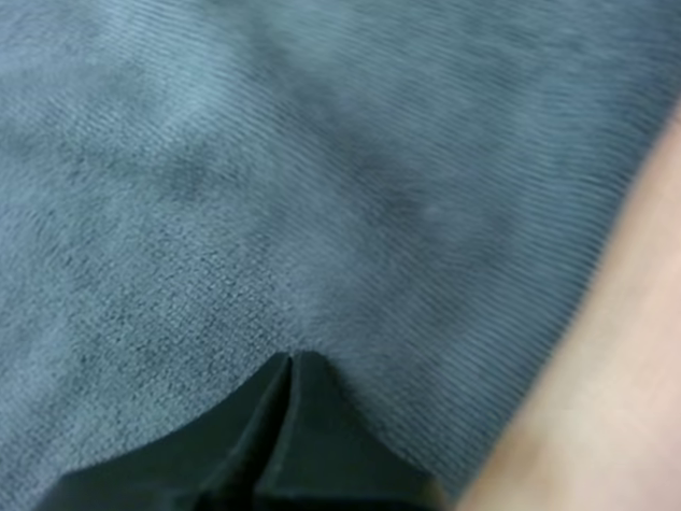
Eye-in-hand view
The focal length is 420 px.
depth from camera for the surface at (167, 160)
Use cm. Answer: 12.7
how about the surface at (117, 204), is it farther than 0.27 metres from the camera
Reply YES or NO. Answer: NO
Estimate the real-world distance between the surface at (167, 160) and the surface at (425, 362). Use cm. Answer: 9.6
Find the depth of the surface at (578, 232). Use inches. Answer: 4.3
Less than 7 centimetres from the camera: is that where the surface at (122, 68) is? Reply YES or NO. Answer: NO
